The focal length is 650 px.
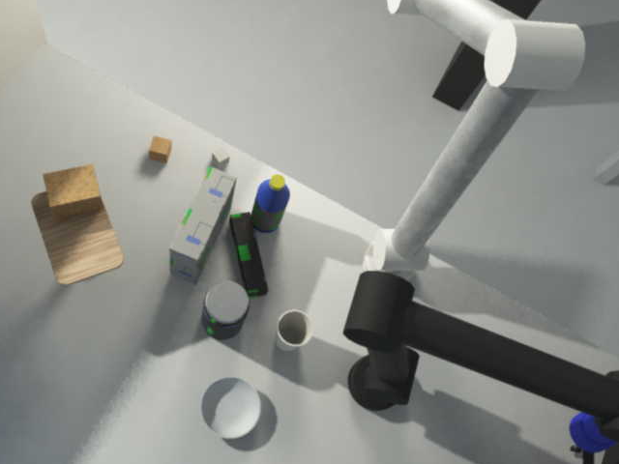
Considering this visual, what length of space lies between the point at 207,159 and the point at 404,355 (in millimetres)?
657

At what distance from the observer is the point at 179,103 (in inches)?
101.68

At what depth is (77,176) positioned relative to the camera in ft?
3.89

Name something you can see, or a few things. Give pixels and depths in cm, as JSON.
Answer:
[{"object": "block", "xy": [160, 149], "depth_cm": 141.6}, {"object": "cube", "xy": [221, 157], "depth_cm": 145.0}, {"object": "box", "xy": [73, 190], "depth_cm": 117.2}]

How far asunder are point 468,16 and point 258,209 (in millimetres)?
578

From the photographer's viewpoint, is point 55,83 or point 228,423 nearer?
point 228,423

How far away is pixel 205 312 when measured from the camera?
1.21 m

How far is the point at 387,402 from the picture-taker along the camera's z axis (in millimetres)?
1310

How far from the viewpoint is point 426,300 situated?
4.749 ft

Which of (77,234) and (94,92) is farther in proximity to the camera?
(94,92)

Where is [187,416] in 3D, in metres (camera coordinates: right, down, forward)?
(-0.239, 0.361, 1.258)

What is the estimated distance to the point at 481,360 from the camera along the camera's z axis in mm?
965

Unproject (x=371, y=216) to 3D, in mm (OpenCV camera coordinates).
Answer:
(243, -62, 2558)

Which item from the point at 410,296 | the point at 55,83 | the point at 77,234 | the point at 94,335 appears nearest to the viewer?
the point at 410,296

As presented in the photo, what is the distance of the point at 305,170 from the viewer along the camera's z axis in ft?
8.46

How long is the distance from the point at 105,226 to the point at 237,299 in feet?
0.94

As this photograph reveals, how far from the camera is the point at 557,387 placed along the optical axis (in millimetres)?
986

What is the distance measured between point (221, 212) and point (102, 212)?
0.23 meters
